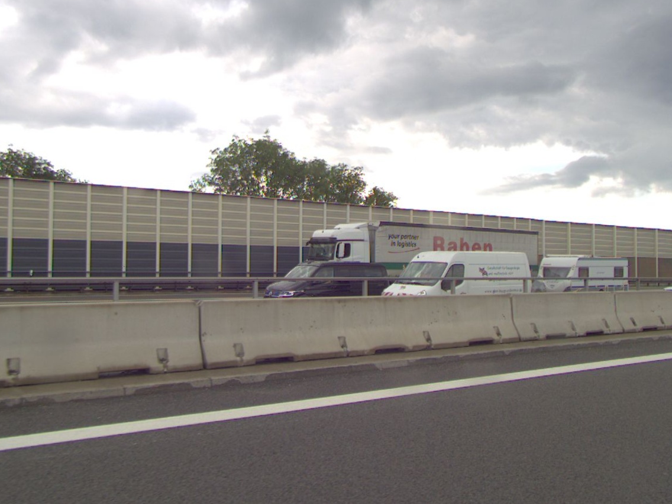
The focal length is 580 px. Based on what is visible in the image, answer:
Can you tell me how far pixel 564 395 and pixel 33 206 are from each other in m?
29.5

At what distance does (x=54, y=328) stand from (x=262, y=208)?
104 ft

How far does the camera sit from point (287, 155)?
51119 millimetres

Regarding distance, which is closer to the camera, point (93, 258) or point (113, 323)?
point (113, 323)

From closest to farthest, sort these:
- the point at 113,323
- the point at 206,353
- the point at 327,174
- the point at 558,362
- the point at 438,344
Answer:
the point at 113,323 → the point at 206,353 → the point at 558,362 → the point at 438,344 → the point at 327,174

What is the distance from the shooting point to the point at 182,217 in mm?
34496

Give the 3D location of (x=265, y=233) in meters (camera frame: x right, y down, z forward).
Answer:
(-4.66, -1.18, 38.00)

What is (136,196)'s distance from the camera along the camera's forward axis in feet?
108

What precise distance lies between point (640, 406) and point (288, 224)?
33.4m

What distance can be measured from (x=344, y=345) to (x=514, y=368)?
7.55 feet

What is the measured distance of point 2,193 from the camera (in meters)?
28.6

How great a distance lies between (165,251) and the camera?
1333 inches

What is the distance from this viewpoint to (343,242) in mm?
30257

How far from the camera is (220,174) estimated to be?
171 ft

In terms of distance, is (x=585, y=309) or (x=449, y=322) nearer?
(x=449, y=322)

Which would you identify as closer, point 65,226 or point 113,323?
point 113,323

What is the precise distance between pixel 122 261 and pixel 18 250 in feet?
18.0

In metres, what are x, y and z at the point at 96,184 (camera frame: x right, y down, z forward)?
(-13.42, -3.66, 31.49)

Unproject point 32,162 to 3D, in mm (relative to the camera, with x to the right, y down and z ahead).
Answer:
(-41263, -11700, 75314)

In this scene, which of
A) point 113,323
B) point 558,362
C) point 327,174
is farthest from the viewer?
point 327,174

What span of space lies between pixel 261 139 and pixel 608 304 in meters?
39.7

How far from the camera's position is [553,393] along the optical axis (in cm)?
690

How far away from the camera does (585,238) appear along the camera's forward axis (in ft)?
196
